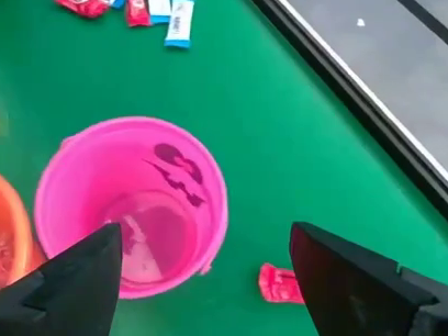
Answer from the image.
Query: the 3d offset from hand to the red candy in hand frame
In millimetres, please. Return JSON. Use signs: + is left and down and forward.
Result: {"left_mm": -87, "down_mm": 162, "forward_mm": 187}
